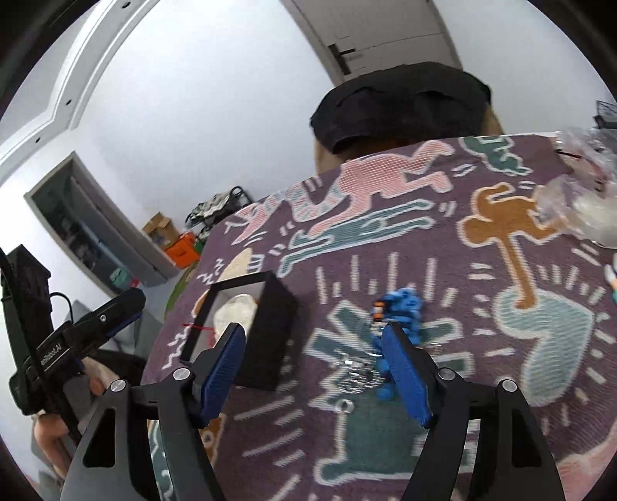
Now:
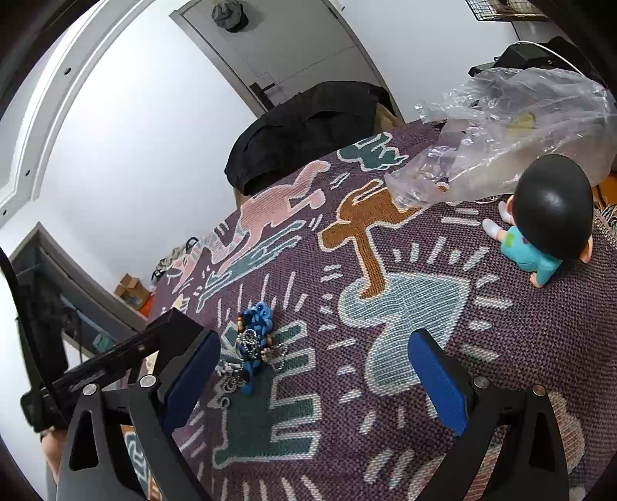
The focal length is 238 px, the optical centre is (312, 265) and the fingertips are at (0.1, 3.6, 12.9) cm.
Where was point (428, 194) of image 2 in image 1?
[571, 222]
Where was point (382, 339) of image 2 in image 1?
[535, 353]
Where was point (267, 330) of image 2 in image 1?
[416, 325]
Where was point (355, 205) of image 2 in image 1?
[493, 205]
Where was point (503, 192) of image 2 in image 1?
out of view
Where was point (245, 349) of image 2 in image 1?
[382, 343]
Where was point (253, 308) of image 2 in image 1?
[393, 293]
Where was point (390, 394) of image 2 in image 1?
[539, 405]
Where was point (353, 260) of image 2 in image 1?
[502, 265]
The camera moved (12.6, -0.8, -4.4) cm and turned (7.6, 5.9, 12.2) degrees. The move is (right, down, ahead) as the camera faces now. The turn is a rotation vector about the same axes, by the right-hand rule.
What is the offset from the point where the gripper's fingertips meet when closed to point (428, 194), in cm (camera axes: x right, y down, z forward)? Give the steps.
Same point in image 1: (571, 222)
Lens distortion: too large to triangulate
Depth ≈ 18.9 cm
Right of the camera ≈ 10.5 cm
Down from the camera ≈ -6.4 cm
From the fingertips = (right, down, depth) − fingertips = (10.5, -6.4, 18.9) − (0.1, 3.6, 12.9) = (10.4, -10.0, 6.0) cm
If I closed now, would that point be between the fingertips? no
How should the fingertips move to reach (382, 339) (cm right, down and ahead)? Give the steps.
Same point in image 1: (535, 353)
Lens distortion: too large to triangulate
Depth ≈ 17.0 cm
Right of the camera ≈ 5.4 cm
Down from the camera ≈ 5.6 cm
From the fingertips = (right, down, depth) − fingertips = (5.4, 5.6, 17.0) − (0.1, 3.6, 12.9) = (5.3, 2.0, 4.1) cm
If I closed now, would that point be between the fingertips? no
